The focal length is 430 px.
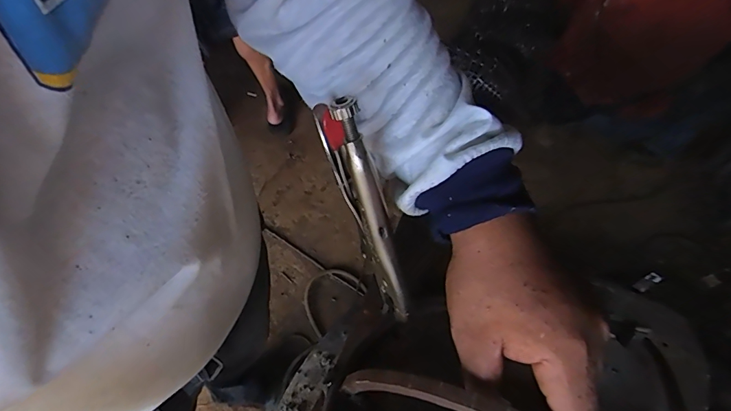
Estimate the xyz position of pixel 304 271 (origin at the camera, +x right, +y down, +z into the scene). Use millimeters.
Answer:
(-186, 198, 1290)

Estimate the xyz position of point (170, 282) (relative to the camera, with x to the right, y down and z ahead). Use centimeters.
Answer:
(-9.8, 3.9, 21.3)

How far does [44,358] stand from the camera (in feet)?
0.586

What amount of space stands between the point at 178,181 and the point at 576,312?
21.9 centimetres

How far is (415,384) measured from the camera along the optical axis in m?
0.242

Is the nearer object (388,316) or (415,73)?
(415,73)

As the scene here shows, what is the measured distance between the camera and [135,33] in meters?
0.215

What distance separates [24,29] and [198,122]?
101 millimetres

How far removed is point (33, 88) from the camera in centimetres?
15.0

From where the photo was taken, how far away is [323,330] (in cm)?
119.2

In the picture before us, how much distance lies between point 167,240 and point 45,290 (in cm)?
5.2

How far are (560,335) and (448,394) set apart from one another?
0.067m

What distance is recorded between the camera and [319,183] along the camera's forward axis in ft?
4.837

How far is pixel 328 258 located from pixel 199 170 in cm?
111.6

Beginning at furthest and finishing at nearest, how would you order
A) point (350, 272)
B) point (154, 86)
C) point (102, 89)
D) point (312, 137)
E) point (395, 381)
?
1. point (312, 137)
2. point (350, 272)
3. point (395, 381)
4. point (154, 86)
5. point (102, 89)

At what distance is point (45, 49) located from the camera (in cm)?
14.4

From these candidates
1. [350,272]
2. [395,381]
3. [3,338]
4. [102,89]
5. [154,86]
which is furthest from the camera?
[350,272]

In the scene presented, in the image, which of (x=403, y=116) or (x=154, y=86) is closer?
(x=154, y=86)

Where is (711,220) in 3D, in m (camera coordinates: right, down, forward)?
(1.346, 0.060, 1.664)

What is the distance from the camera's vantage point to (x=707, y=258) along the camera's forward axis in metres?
1.559

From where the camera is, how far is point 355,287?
1.274m

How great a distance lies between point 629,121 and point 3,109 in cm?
174.2

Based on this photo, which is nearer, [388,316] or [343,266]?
[388,316]
